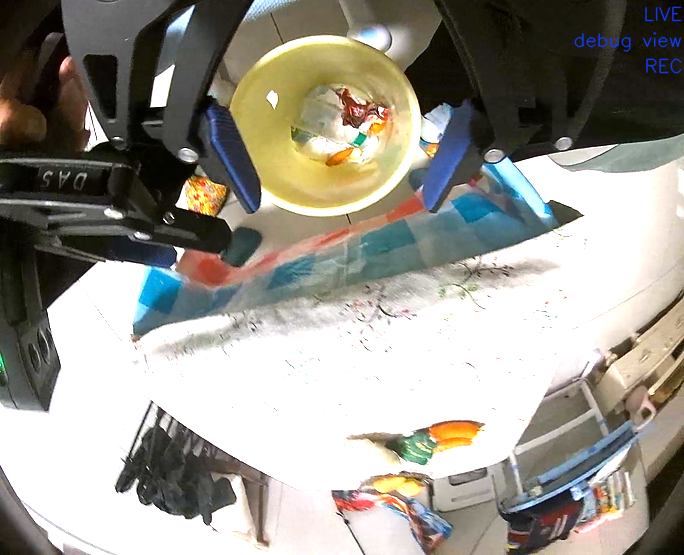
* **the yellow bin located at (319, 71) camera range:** 12.5 in
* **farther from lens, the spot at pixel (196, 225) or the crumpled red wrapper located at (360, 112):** the crumpled red wrapper located at (360, 112)
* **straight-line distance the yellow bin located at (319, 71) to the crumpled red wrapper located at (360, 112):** 4.1 in
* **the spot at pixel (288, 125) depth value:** 16.4 in
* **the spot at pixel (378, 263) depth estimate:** 9.4 in
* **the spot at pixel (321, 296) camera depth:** 8.2 in
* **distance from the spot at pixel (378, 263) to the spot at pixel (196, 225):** 6.5 in
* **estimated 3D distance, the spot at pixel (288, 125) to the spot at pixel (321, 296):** 14.4 in
